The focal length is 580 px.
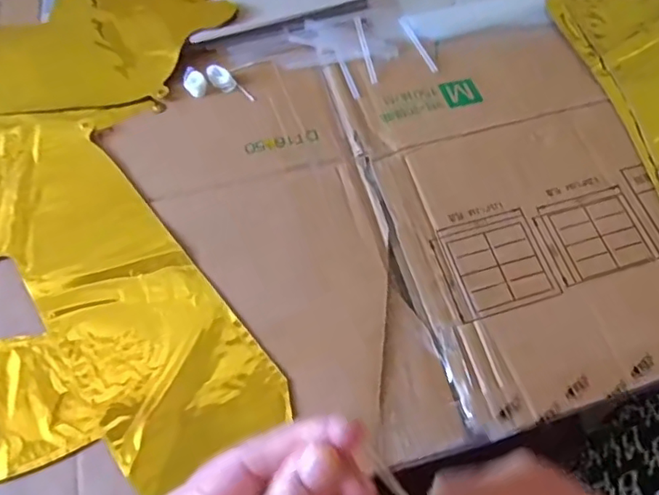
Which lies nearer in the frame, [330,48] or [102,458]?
[102,458]

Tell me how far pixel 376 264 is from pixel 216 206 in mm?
138

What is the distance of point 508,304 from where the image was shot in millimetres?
422

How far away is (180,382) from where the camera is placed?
1.355 ft

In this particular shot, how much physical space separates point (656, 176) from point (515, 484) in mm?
325

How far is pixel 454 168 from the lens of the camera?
484mm

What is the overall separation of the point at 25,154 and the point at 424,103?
34.7 cm

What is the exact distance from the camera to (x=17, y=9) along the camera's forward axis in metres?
0.646

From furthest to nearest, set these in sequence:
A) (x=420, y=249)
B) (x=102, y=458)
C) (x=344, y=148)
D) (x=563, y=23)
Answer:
(x=563, y=23) > (x=344, y=148) > (x=420, y=249) > (x=102, y=458)

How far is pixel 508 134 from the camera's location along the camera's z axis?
49.7 cm

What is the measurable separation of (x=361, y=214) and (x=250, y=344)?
0.442ft

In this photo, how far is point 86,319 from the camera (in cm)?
44.0

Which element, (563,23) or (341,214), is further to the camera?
(563,23)

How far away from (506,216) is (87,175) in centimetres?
34.9

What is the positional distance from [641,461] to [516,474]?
0.392 meters

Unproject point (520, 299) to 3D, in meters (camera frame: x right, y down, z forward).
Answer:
(0.146, 0.040, 0.424)

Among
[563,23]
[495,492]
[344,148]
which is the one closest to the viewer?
[495,492]

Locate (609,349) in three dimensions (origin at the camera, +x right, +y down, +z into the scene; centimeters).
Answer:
(20.4, 7.4, 40.0)

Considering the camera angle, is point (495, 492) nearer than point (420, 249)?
Yes

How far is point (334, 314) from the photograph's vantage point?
0.429 meters

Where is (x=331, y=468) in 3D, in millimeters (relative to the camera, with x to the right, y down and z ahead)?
(2, 79, 211)

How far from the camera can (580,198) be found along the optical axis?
1.514 feet

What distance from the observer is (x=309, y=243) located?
45.7 cm
